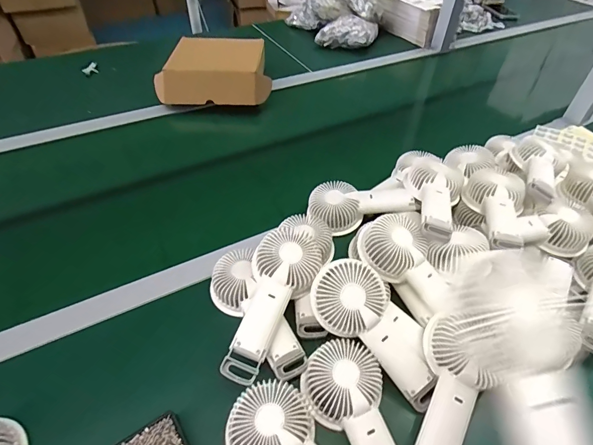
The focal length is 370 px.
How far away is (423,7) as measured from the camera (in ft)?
3.306

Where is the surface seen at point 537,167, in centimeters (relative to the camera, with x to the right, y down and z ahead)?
(38.3, -8.7, 56.8)

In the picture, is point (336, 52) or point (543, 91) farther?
point (543, 91)

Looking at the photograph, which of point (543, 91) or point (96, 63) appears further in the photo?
point (543, 91)

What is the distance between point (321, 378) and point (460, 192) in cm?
35.9

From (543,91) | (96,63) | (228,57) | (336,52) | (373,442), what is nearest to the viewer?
(373,442)

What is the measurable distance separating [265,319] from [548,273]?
0.389m

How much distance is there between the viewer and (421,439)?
36.8 centimetres

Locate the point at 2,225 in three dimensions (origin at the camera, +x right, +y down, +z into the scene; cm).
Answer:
(-44.5, 0.4, 57.7)

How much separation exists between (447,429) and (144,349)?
0.362 meters

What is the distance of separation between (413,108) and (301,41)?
0.416m

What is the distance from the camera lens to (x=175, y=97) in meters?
0.817

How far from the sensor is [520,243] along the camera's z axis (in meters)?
0.459

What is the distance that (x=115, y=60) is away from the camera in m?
1.003

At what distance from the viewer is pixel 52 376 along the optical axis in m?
0.433

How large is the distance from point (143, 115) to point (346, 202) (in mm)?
508

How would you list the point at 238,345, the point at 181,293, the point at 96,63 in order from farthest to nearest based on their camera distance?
the point at 96,63
the point at 181,293
the point at 238,345

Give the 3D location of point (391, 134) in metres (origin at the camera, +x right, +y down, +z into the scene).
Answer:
(0.300, -0.279, 1.144)

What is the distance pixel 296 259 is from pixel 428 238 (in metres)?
0.171

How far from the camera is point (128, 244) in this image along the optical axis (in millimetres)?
753

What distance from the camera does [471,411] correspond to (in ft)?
1.205

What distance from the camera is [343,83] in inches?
39.88

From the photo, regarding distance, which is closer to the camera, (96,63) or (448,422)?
(448,422)
